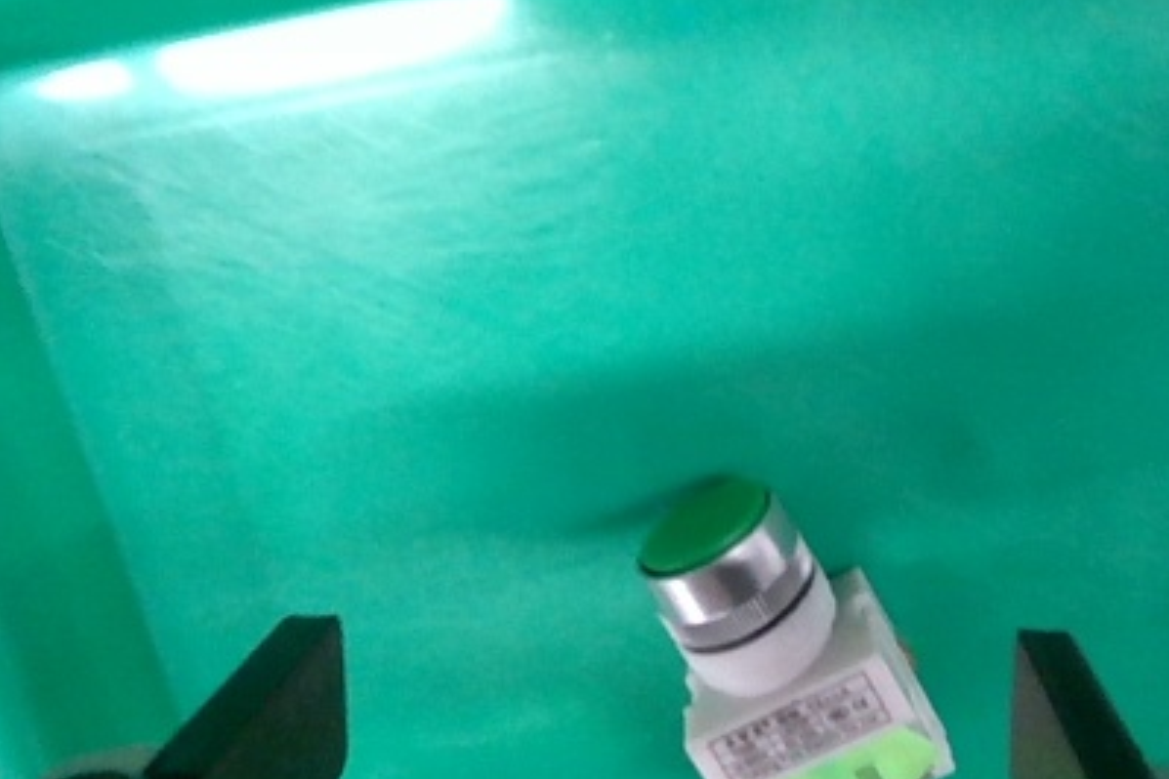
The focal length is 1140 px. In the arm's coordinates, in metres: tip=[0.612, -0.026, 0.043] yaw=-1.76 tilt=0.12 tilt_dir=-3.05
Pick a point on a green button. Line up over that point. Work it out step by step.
Green button: pixel (786, 677)
Going straight down, the gripper lands at: (683, 620)
Error right in the picture ≈ 0.016 m
Error up in the picture ≈ -0.011 m
Picture right, in the arm's axes = (cos(yaw), sin(yaw)) = (cos(-1.76), sin(-1.76)) = (-0.188, -0.982)
Picture up, in the arm's axes = (-sin(yaw), cos(yaw)) = (0.982, -0.188)
Move = error right · picture right + error up · picture up = 0.016 · (-0.188, -0.982) + (-0.011) · (0.982, -0.188) = (-0.014, -0.014) m
New position = tip + move = (0.612, -0.026) + (-0.014, -0.014) = (0.598, -0.040) m
Distance to move = √((-0.014)² + (-0.014)²) = 0.01980 m
Lined up already (within 0.02 m)? 0.01980 < 0.02, so yes
